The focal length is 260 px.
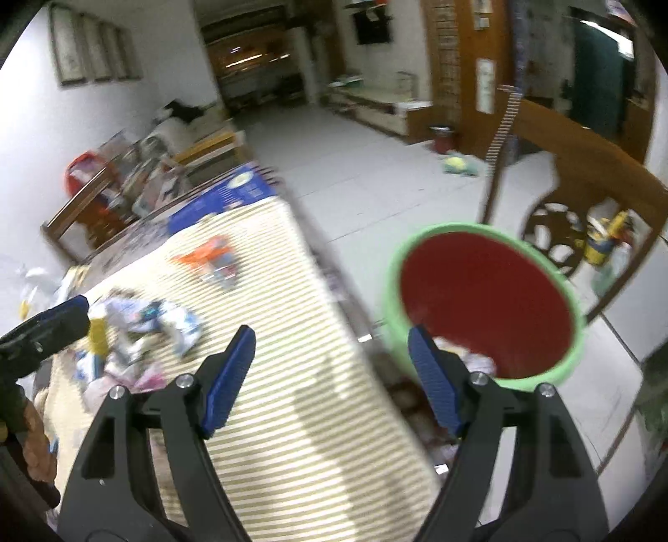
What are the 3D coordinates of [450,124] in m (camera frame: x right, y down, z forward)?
(1.121, -1.305, 1.995)

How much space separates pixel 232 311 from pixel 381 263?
1.078 meters

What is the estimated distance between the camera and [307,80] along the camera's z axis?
3.892m

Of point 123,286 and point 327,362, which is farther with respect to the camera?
point 123,286

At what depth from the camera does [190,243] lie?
0.465 m

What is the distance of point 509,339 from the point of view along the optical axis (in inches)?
12.09

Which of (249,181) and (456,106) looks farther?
(456,106)

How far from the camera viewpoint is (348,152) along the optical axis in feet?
7.676

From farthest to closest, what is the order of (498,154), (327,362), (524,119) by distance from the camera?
1. (498,154)
2. (524,119)
3. (327,362)

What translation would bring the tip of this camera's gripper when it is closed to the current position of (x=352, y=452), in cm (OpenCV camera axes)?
(1.8, 14.7, 6.8)

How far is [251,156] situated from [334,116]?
4.537ft

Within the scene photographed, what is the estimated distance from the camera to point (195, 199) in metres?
0.597

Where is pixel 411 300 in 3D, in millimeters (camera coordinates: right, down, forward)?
(101, 50, 315)

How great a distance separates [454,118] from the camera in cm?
191.2

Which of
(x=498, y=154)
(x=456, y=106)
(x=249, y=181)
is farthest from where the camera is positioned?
(x=456, y=106)

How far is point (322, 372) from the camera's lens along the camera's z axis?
262mm

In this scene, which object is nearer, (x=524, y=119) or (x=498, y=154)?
(x=524, y=119)

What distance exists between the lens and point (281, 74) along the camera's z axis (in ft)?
13.992

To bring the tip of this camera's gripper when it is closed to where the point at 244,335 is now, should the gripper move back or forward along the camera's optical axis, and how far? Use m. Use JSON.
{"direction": "back", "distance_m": 0.024}

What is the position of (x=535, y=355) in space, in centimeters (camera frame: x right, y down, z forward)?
(26.8, 12.4, 24.3)

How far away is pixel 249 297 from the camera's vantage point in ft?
1.156

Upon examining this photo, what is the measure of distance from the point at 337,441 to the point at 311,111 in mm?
4447

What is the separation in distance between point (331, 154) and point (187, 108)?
2122mm

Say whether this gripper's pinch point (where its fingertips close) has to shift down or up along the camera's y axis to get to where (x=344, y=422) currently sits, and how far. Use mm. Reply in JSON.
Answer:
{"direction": "down", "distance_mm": 123}

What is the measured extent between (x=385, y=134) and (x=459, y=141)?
2.732 ft

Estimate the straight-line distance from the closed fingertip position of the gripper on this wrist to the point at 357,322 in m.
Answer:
0.178

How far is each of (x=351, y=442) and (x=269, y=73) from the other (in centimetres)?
586.8
